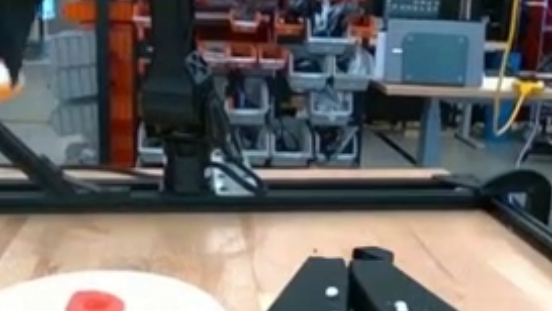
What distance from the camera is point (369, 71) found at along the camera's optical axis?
7.409 feet

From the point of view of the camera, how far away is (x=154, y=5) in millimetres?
686

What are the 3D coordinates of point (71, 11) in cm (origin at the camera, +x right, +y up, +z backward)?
(-78.4, 55.5, -251.5)

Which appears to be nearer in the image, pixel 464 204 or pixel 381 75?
pixel 464 204

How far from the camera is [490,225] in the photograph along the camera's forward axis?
2.453 ft

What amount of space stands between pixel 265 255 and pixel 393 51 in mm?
1713

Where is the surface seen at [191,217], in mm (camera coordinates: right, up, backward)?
(-95, -69, -735)

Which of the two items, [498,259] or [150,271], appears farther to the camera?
[498,259]

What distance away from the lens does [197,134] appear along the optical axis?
0.742 meters

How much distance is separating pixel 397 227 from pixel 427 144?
1846mm

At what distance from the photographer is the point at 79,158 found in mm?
2635

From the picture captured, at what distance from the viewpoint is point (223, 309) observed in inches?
20.82

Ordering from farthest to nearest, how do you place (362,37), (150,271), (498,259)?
1. (362,37)
2. (498,259)
3. (150,271)

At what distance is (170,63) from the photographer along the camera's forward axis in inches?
27.57

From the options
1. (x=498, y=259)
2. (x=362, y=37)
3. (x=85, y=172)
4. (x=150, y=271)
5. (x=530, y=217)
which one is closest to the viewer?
(x=150, y=271)

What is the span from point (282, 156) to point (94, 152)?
0.840 meters

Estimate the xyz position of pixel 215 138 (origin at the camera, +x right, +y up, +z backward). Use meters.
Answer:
(-0.070, 0.020, -0.756)

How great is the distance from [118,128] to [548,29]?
2.414m

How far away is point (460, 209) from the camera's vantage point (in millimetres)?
790

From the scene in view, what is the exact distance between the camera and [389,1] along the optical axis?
3455mm

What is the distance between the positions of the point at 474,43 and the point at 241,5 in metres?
0.798

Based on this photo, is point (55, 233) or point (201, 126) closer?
point (55, 233)

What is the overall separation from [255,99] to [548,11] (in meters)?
2.094
